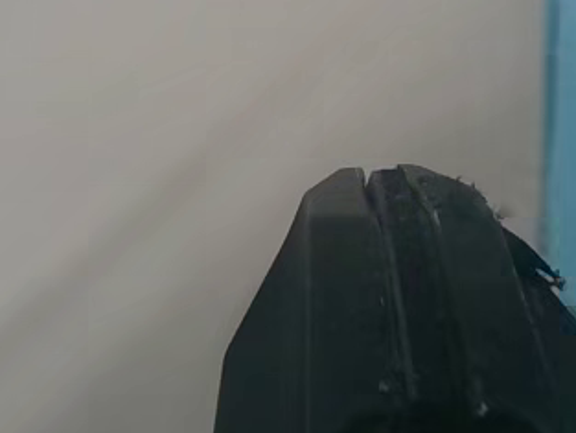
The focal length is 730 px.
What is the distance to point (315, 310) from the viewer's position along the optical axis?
6.3cm

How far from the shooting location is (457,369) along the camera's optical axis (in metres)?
0.06

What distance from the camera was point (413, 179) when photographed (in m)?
0.08

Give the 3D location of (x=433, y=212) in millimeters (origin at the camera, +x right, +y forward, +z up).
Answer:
(14, 72, 0)

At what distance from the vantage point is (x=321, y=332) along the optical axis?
6.2cm

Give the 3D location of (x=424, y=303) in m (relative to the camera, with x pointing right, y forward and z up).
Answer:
(0.012, 0.064, -0.007)

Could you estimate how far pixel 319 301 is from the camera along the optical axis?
6.3 centimetres

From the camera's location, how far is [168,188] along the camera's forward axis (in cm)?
12.9

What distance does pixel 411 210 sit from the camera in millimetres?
73

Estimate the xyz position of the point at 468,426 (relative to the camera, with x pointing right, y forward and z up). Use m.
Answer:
(0.014, 0.058, -0.016)

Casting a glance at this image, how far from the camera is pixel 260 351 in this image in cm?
6.5

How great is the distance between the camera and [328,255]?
0.07 meters
